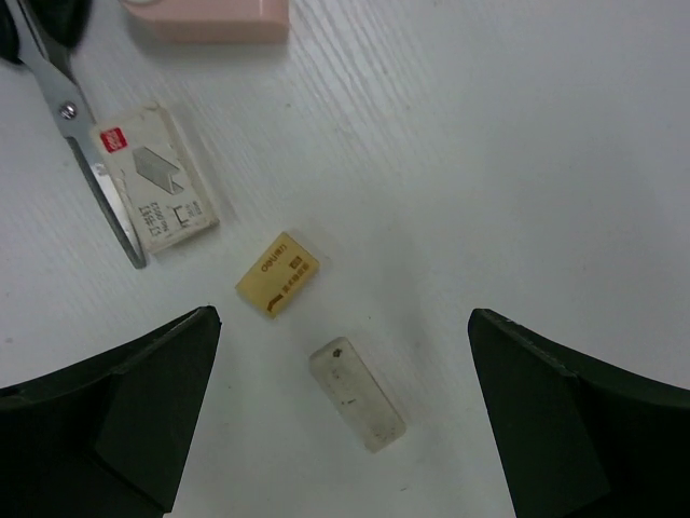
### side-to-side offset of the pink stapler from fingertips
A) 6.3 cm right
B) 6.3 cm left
B

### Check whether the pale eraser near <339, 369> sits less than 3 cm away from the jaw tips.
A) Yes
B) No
B

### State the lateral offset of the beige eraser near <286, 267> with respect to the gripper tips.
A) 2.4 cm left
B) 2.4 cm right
A

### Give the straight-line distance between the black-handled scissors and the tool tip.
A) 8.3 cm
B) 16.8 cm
B

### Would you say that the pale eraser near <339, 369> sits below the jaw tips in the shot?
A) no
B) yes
B

